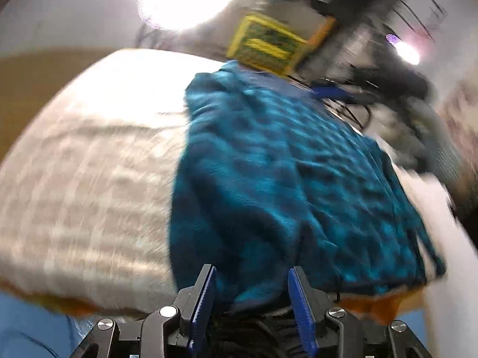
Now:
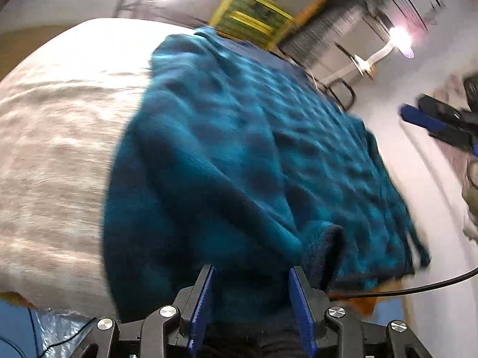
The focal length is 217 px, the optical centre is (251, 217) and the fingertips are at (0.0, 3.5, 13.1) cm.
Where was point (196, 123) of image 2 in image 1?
[233, 161]
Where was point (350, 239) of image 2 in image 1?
[361, 251]
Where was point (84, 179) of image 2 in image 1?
[147, 205]
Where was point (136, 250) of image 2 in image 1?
[194, 260]
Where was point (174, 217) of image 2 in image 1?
[222, 236]
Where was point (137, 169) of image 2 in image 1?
[191, 199]
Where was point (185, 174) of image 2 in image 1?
[229, 204]
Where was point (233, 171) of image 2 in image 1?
[267, 201]
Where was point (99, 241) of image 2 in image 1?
[166, 254]
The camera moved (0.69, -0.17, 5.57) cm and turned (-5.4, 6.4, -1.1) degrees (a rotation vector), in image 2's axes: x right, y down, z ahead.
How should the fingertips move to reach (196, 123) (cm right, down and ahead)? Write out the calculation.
In image 1: (233, 161)
Lens distortion: too large to triangulate
Estimated depth ~ 18.5 cm
Right of the camera ~ -5.1 cm
Down from the camera ~ -8.8 cm
Offset = (right, down, depth) - fingertips = (-5.1, -8.8, 18.5) - (0.0, 3.5, 13.1) = (-5.1, -12.3, 5.4) cm
Between the fingers? no
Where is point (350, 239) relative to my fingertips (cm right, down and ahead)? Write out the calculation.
In image 1: (361, 251)
Lens distortion: too large to triangulate
Estimated depth ~ 24.2 cm
Right of the camera ~ 12.0 cm
Down from the camera ~ 2.6 cm
Offset = (right, down, depth) - fingertips = (12.0, 2.6, 24.2) - (0.0, 3.5, 13.1) = (12.0, -0.9, 11.1) cm
Between the fingers? no
